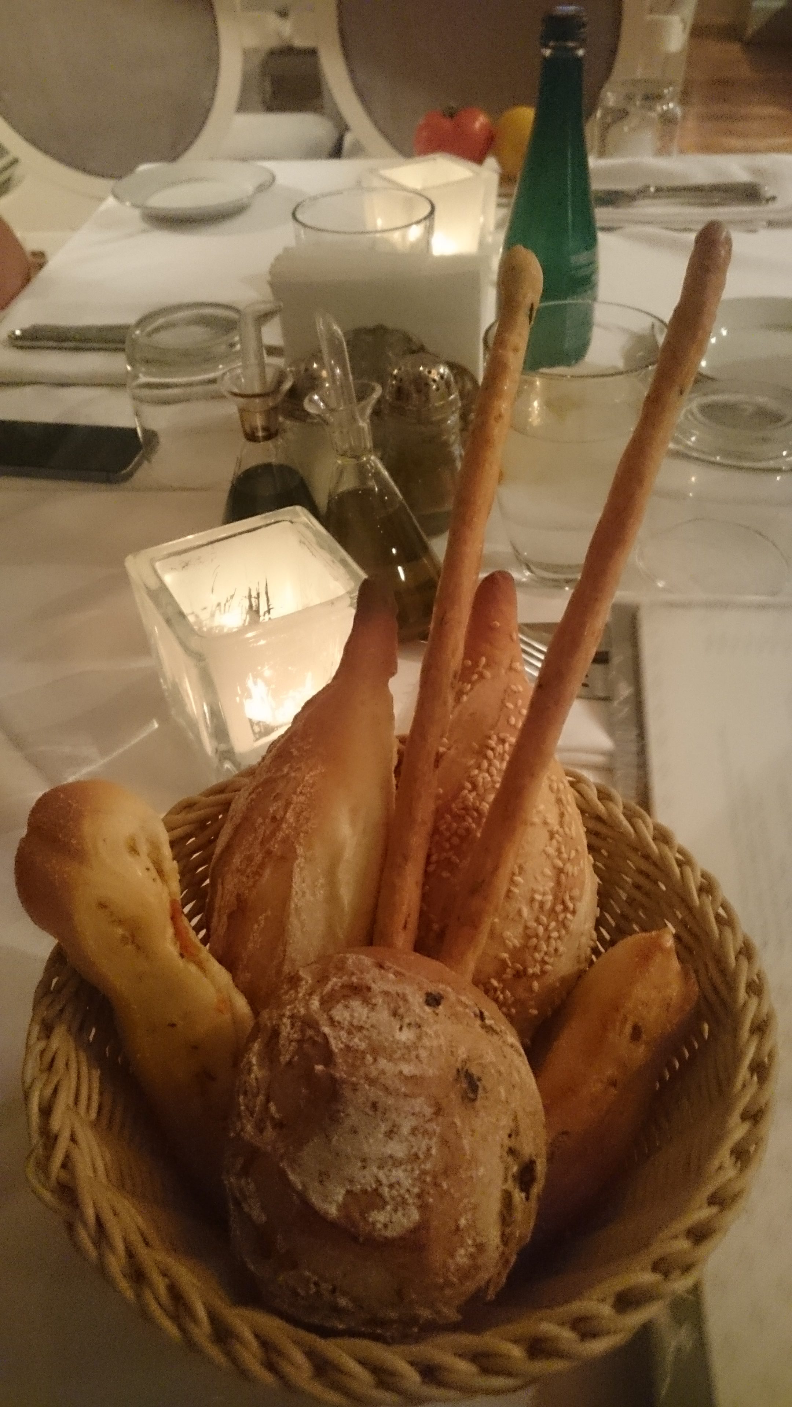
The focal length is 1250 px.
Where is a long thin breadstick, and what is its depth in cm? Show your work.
Position in the image: (586, 598)
Endpoints: (457, 970), (722, 227)
Apparent size = √((722 - 457)² + (970 - 227)²) = 789 px
Real size ≈ 17.7 cm
Distance from the camera = focal length × real size / apparent size = 1250 × 17.7 / 789 = 28.0 cm
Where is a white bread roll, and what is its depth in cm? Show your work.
Position in the image: (549, 842)
Endpoints: (481, 584), (527, 1040)
Apparent size = √((527 - 481)² + (1040 - 584)²) = 458 px
Real size ≈ 11.4 cm
Distance from the camera = focal length × real size / apparent size = 1250 × 11.4 / 458 = 31.1 cm
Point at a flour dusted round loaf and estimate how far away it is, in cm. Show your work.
Position in the image: (384, 1145)
Endpoints: (375, 1334), (392, 951)
Apparent size = √((392 - 375)² + (1334 - 951)²) = 383 px
Real size ≈ 7.5 cm
Distance from the camera = focal length × real size / apparent size = 1250 × 7.5 / 383 = 24.5 cm
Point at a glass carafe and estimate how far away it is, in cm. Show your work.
Position in the image: (377, 514)
Endpoints: (320, 393), (422, 635)
Apparent size = √((422 - 320)² + (635 - 393)²) = 263 px
Real size ≈ 9.1 cm
Distance from the camera = focal length × real size / apparent size = 1250 × 9.1 / 263 = 43.3 cm
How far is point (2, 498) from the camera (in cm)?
53.7
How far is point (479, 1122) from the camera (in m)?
0.247
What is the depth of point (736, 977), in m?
0.289
